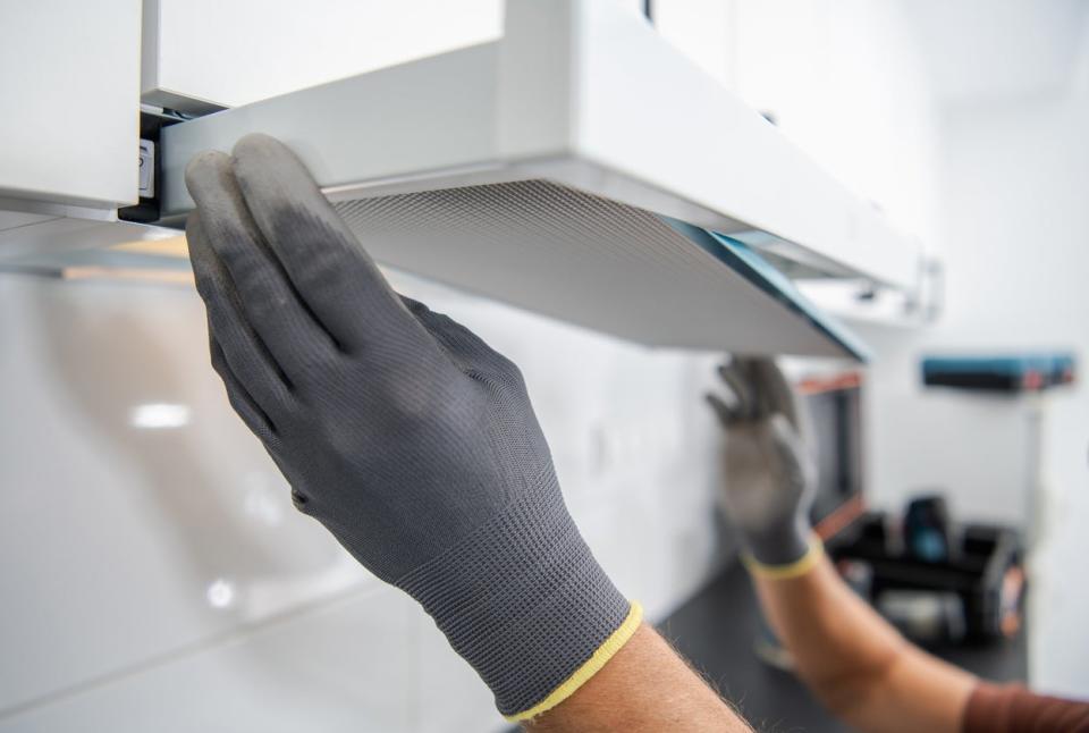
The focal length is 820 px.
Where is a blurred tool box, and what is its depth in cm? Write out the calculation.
Position in the image: (935, 574)
Opposite edges: (828, 542), (1021, 599)
Span in pixels = √((1021 - 828)² + (599 - 542)²) = 201 px
Actual span ≈ 28.9 cm
Distance = focal length · actual span / span in pixels = 820 · 28.9 / 201 = 117.9 cm
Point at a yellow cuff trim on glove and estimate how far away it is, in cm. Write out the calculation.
Position in the image: (587, 666)
Opposite edges: (512, 722), (642, 615)
Span in pixels = √((642 - 512)² + (722 - 615)²) = 168 px
Actual span ≈ 6.9 cm
Distance = focal length · actual span / span in pixels = 820 · 6.9 / 168 = 33.7 cm
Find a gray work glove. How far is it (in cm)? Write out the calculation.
Position in the image: (395, 430)
Opposite edges: (195, 158), (585, 675)
Span in pixels = √((585 - 195)² + (675 - 158)²) = 648 px
Actual span ≈ 23.1 cm
Distance = focal length · actual span / span in pixels = 820 · 23.1 / 648 = 29.2 cm
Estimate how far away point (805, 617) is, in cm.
77.8
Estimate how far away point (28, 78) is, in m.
0.25
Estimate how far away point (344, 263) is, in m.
0.27
